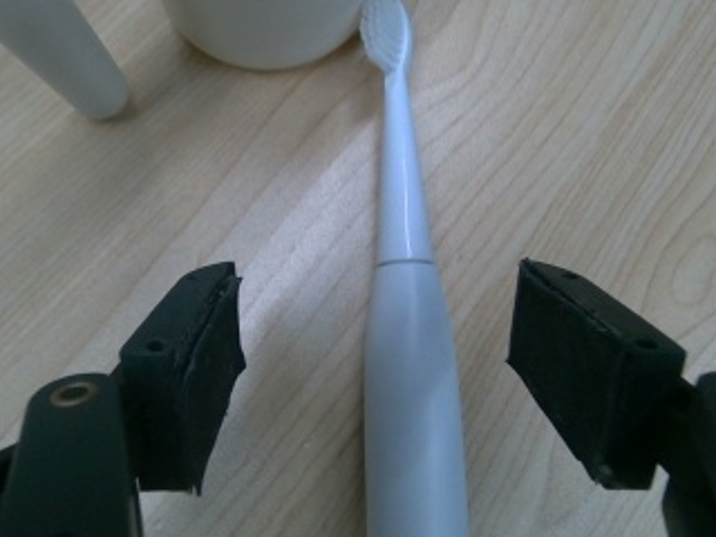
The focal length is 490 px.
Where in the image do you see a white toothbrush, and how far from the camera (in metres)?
[406,336], 0.125 metres

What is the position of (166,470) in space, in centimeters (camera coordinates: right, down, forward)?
(-2.8, 3.0, 6.9)

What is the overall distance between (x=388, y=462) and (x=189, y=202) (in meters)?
0.092

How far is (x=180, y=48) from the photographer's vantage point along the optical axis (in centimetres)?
15.1

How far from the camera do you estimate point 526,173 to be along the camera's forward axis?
0.153m

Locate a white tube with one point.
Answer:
(54, 52)

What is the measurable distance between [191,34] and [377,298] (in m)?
0.096

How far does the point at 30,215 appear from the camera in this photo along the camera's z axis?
0.138 m

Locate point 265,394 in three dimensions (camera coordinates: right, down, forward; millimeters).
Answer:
(-26, 35, 134)

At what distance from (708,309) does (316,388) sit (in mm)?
118

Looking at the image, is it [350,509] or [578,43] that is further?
[578,43]

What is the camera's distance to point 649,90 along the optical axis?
0.162 m

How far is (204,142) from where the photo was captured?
14.6 centimetres

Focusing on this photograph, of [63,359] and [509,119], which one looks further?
[509,119]

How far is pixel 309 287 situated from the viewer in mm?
141

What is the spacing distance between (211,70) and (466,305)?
0.107m

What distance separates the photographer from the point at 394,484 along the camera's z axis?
116mm

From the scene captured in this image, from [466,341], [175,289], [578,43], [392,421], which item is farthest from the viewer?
[578,43]

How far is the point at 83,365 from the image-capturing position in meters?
0.132
